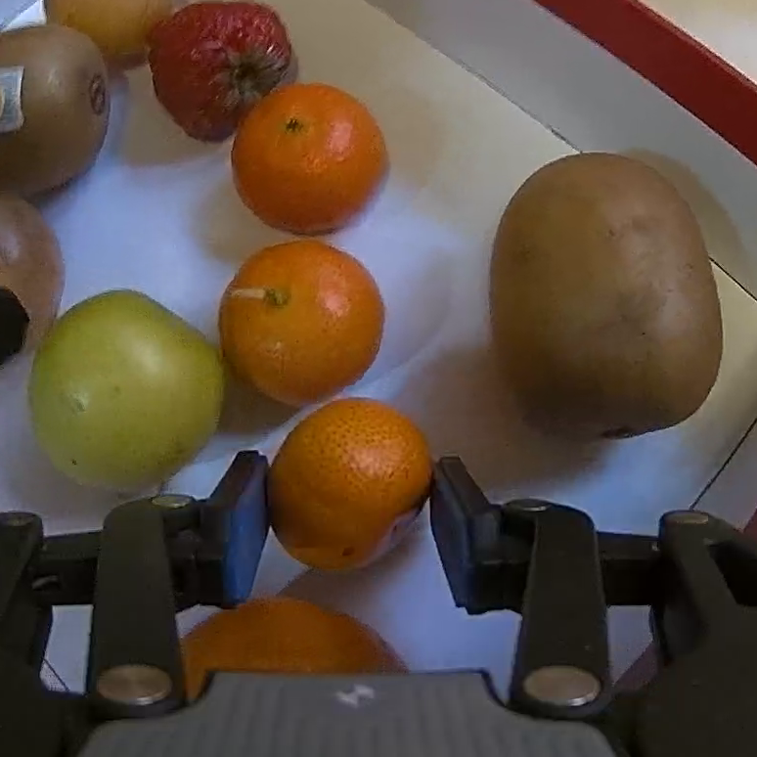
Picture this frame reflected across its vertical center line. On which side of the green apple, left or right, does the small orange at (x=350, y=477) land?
left
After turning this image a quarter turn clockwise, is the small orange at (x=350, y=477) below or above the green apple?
below
